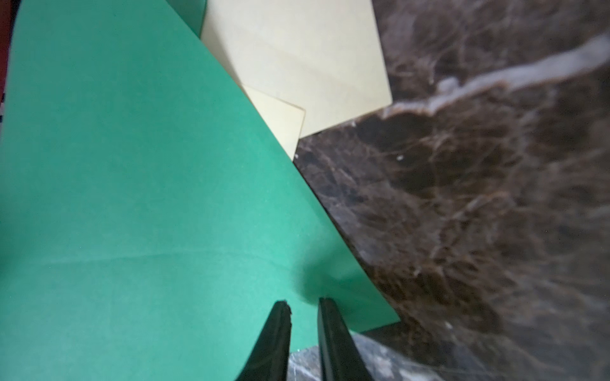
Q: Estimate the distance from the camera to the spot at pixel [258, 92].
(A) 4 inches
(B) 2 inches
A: A
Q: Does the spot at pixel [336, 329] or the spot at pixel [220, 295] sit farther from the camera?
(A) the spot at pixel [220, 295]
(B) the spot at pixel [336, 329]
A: A
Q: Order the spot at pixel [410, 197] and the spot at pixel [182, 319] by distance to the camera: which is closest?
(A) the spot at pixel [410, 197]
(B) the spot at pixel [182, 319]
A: A
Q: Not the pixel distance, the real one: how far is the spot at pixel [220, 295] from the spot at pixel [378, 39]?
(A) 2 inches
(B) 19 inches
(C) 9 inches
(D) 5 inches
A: D
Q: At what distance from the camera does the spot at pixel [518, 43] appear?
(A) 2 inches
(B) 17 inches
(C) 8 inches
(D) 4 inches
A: A
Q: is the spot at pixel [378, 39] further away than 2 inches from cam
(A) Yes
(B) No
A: A
